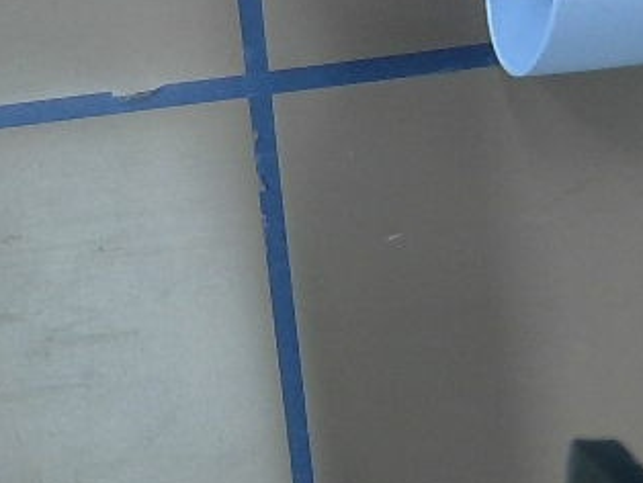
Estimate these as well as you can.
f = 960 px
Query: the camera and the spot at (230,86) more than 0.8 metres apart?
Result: No
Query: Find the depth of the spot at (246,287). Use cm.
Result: About 42.8 centimetres
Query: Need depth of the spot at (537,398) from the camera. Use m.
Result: About 0.445 metres
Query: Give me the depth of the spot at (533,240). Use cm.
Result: About 42.9 centimetres
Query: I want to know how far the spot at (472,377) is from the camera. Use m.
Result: About 0.442 metres
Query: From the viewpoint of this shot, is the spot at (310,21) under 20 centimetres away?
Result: No
